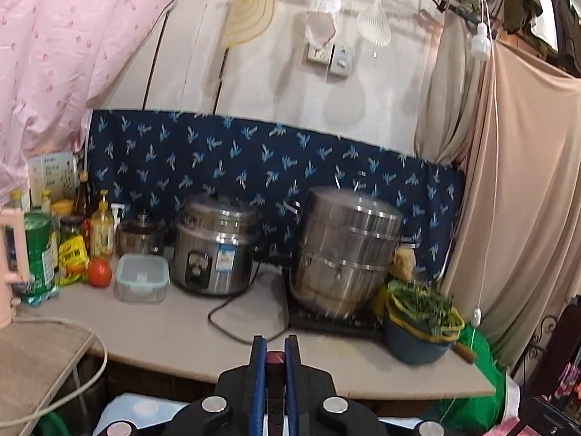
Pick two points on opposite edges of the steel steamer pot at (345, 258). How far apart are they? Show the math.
Actual size: about 25.4 cm
Opposite edges: (297, 243), (388, 266)
Size in the image = sqrt((388 - 297)^2 + (266 - 243)^2) = 94 px
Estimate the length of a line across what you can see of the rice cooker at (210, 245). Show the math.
Actual size: about 22.1 cm
Opposite edges: (176, 240), (252, 252)
Size in the image = sqrt((252 - 176)^2 + (252 - 240)^2) = 77 px
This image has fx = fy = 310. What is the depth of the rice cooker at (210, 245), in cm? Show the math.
Depth = focal length * actual size / size in the image = 310 * 22.1 / 77 = 89.0 cm
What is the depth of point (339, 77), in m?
1.025
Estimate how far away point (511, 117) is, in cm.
81.6
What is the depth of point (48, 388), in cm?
38.9
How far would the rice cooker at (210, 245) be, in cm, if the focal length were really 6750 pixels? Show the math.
Depth = focal length * actual size / size in the image = 6750 * 22.1 / 77 = 1937.3 cm
